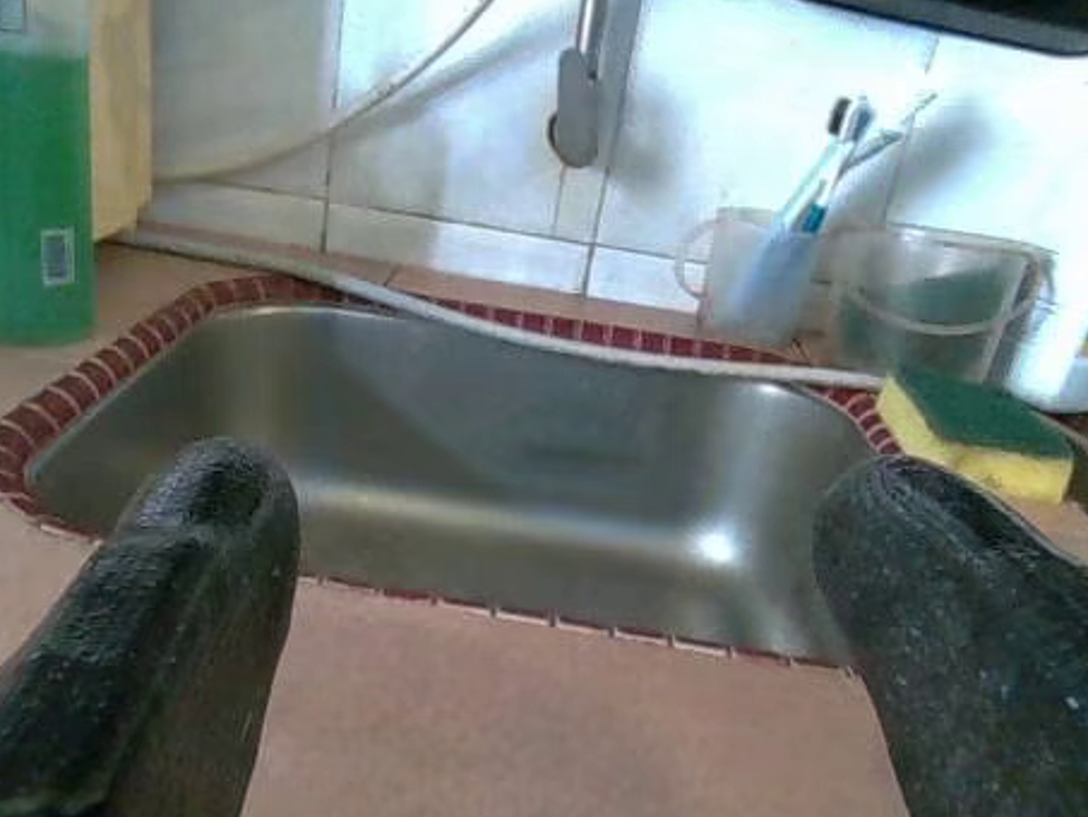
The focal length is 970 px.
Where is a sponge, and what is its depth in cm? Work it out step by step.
Pixel: (976, 436)
Opposite edges: (883, 390), (1073, 477)
Apparent span = sqrt((1073 - 883)^2 + (477 - 390)^2) = 209 px
True span ≈ 10.4 cm
Distance = focal length * true span / apparent span = 970 * 10.4 / 209 = 48.3 cm
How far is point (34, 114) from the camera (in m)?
0.42
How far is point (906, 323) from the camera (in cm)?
55.1
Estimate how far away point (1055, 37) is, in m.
0.58
